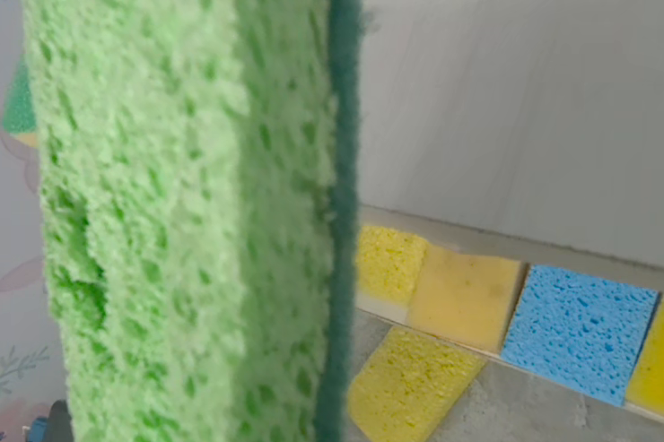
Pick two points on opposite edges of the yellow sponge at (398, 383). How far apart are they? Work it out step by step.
Actual size: about 7.6 cm
Opposite edges: (368, 360), (443, 417)
Size in the image = sqrt((443 - 368)^2 + (417 - 360)^2) = 94 px
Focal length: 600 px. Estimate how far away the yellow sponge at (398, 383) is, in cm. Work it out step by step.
Distance from the camera = focal length * actual size / size in the image = 600 * 7.6 / 94 = 48.5 cm
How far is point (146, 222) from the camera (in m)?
0.087
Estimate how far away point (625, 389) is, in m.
0.354
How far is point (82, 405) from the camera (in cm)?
12.1
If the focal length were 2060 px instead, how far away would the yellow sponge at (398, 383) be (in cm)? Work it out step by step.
Distance from the camera = focal length * actual size / size in the image = 2060 * 7.6 / 94 = 166.6 cm
